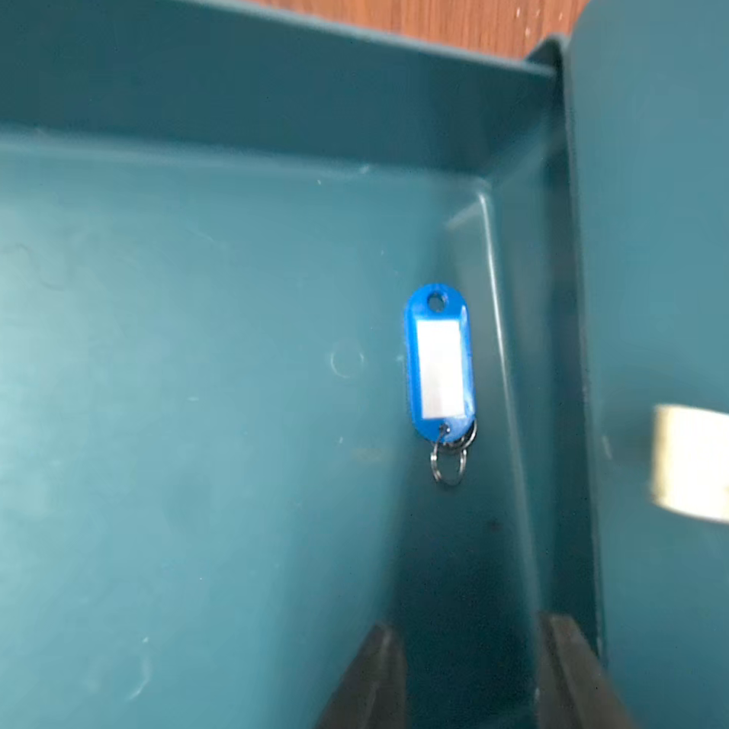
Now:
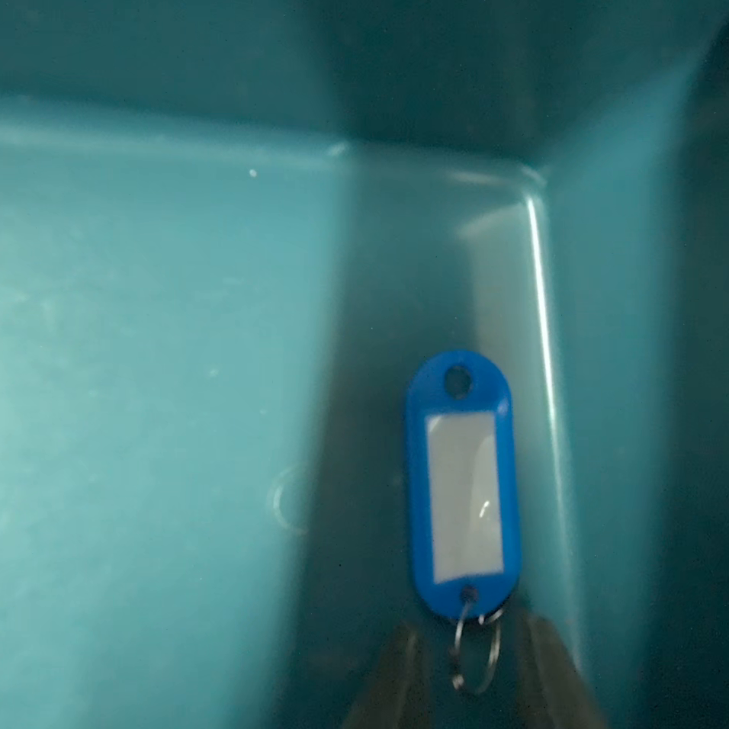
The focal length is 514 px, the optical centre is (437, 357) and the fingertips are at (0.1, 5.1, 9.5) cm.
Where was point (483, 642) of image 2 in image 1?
[453, 456]
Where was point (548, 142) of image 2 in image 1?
[489, 162]
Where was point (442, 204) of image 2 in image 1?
[431, 200]
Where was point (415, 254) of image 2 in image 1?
[416, 228]
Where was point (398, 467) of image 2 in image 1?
[400, 350]
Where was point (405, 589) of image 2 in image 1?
[406, 421]
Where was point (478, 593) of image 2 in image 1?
[449, 428]
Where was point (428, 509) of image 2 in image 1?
[418, 375]
